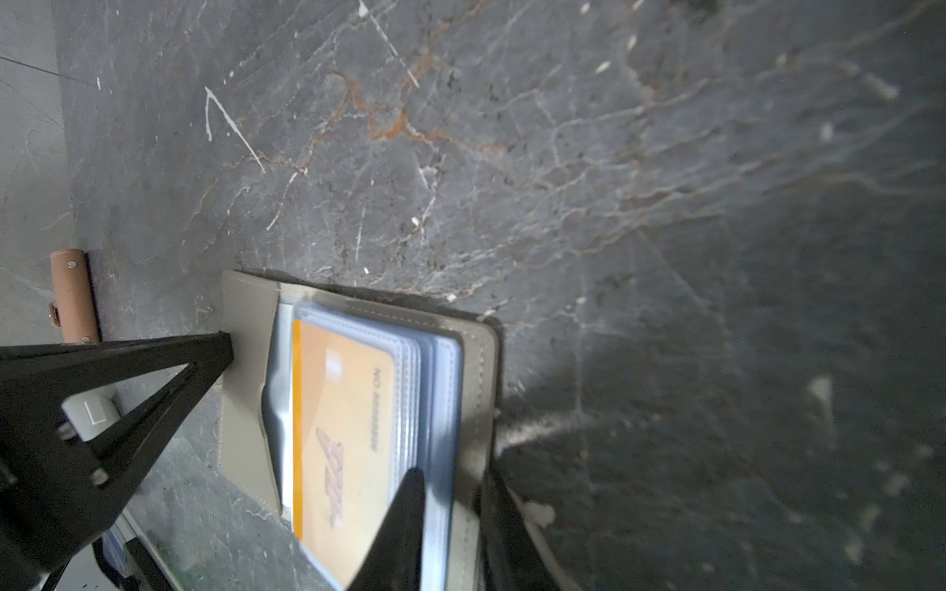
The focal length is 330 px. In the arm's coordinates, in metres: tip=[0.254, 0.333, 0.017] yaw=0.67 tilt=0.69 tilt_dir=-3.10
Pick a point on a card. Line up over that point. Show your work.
Card: pixel (348, 409)
Spot straight below the gripper: (458, 484)
Error right in the picture ≈ -0.037 m
Error up in the picture ≈ 0.015 m
Picture right, in the arm's axes = (cos(yaw), sin(yaw)) = (cos(0.67), sin(0.67)) = (0.784, 0.621)
Picture up, in the arm's axes = (-sin(yaw), cos(yaw)) = (-0.621, 0.784)
Move = error right * picture right + error up * picture up = -0.037 * (0.784, 0.621) + 0.015 * (-0.621, 0.784) = (-0.038, -0.011) m
New position = tip + move = (0.254, 0.333) + (-0.038, -0.011) = (0.216, 0.322) m
Length of the move = sqrt((-0.038)^2 + (-0.011)^2) = 0.040 m
Lined up before the move (within 0.02 m)? 0.040 >= 0.02, so no
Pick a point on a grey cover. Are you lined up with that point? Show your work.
Grey cover: pixel (245, 389)
Spot straight below the gripper: (458, 484)
Error right in the picture ≈ -0.131 m
Error up in the picture ≈ -0.001 m
Picture right, in the arm's axes = (cos(yaw), sin(yaw)) = (cos(0.67), sin(0.67)) = (0.784, 0.621)
Picture up, in the arm's axes = (-sin(yaw), cos(yaw)) = (-0.621, 0.784)
Move = error right * picture right + error up * picture up = -0.131 * (0.784, 0.621) + (-0.001) * (-0.621, 0.784) = (-0.102, -0.082) m
New position = tip + move = (0.254, 0.333) + (-0.102, -0.082) = (0.152, 0.251) m
Length of the move = sqrt((-0.102)^2 + (-0.082)^2) = 0.131 m
Lined up (within 0.02 m)? 0.131 >= 0.02, so no
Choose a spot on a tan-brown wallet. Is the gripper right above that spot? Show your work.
Tan-brown wallet: pixel (74, 299)
Spot straight below the gripper: (458, 484)
Error right in the picture ≈ -0.446 m
Error up in the picture ≈ 0.026 m
Picture right, in the arm's axes = (cos(yaw), sin(yaw)) = (cos(0.67), sin(0.67)) = (0.784, 0.621)
Picture up, in the arm's axes = (-sin(yaw), cos(yaw)) = (-0.621, 0.784)
Move = error right * picture right + error up * picture up = -0.446 * (0.784, 0.621) + 0.026 * (-0.621, 0.784) = (-0.366, -0.257) m
New position = tip + move = (0.254, 0.333) + (-0.366, -0.257) = (-0.112, 0.076) m
Length of the move = sqrt((-0.366)^2 + (-0.257)^2) = 0.447 m
Lined up (within 0.02 m)? 0.447 >= 0.02, so no
